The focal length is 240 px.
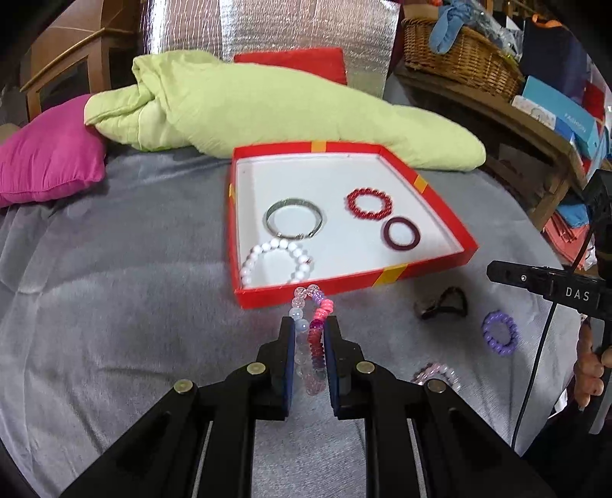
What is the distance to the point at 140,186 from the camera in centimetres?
32.5

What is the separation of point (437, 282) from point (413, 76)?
91.8 centimetres

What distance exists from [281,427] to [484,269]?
29.1 centimetres

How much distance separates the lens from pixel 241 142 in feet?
1.066

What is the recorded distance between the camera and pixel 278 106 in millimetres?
304

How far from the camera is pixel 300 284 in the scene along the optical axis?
0.183m

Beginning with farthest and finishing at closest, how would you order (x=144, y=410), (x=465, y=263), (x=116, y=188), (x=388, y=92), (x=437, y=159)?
(x=388, y=92) → (x=437, y=159) → (x=116, y=188) → (x=465, y=263) → (x=144, y=410)

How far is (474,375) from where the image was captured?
0.155 metres

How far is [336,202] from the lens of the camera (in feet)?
0.945

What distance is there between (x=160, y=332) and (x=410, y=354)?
210mm

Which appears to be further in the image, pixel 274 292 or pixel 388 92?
pixel 388 92

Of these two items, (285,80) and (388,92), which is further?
(388,92)

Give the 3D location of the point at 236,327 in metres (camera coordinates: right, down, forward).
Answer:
(-0.056, 0.052, 0.179)

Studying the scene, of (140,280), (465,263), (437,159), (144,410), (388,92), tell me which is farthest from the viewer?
(388,92)

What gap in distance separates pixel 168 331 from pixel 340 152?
37.0 cm

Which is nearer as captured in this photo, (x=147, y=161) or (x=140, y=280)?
(x=140, y=280)

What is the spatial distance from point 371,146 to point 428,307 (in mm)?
308

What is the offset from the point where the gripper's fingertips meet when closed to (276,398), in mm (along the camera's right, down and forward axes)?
(-9, 10, -63)

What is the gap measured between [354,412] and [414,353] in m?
0.131

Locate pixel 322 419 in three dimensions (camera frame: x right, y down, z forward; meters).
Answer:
(0.011, 0.108, 0.137)

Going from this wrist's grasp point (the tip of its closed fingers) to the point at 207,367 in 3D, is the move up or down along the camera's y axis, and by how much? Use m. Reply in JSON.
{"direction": "down", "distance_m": 0.043}

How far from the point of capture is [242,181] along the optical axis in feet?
1.027

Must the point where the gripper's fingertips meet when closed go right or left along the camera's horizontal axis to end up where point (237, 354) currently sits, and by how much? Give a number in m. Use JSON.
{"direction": "left", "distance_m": 0.051}

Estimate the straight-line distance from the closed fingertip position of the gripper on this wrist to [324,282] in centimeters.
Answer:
6.2

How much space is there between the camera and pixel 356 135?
1.186 ft

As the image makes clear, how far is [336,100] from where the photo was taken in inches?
12.85

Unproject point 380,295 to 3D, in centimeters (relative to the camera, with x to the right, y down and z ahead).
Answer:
(6.9, 2.9, 20.8)
